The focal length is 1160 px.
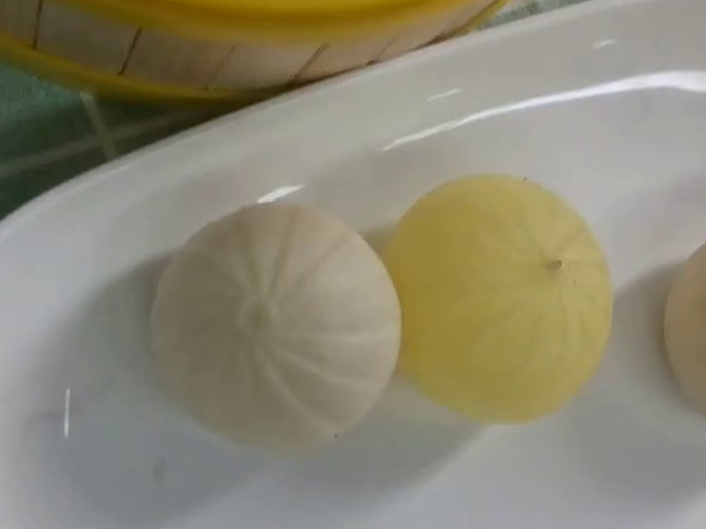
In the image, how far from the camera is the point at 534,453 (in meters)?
0.277

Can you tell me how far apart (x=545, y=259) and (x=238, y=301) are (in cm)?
6.5

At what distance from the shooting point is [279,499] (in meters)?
0.254

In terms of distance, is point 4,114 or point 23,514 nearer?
point 23,514

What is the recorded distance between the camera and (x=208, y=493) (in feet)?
0.818

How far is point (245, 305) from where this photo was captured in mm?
219

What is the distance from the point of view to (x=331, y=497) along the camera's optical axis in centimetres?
25.8

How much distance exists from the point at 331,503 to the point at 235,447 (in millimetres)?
25

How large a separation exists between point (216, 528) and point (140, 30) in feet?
0.349

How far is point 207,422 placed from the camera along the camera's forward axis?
230 millimetres

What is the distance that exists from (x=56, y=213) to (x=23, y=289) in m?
0.017

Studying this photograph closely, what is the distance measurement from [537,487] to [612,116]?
93 mm

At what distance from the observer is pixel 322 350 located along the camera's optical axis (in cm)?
21.9

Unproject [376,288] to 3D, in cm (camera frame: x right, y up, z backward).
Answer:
(0.5, -0.5, -22.8)

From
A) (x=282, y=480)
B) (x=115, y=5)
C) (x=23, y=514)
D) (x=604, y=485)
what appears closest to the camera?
(x=115, y=5)

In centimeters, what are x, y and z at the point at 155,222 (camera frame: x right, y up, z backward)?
(-4.2, 0.9, -24.7)

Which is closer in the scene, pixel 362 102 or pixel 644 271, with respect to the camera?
pixel 362 102

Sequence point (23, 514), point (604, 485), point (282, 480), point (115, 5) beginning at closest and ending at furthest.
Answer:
point (115, 5)
point (23, 514)
point (282, 480)
point (604, 485)

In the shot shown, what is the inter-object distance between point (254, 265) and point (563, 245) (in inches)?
2.61

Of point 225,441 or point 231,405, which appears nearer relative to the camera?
point 231,405

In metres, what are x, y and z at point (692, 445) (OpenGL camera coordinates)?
(0.085, -0.045, -0.293)

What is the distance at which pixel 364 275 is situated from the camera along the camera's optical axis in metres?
0.227

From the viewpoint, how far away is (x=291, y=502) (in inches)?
10.04
